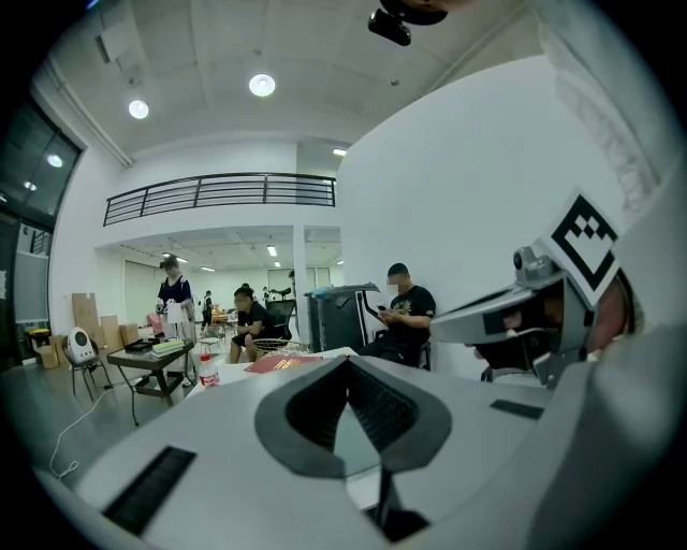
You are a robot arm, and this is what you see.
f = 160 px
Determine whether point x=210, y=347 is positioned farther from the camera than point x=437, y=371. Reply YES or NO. YES
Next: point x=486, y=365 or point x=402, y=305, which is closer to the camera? Point x=486, y=365
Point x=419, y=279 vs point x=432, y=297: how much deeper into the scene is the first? Around 0.7 ft
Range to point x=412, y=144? Around 4.3 ft
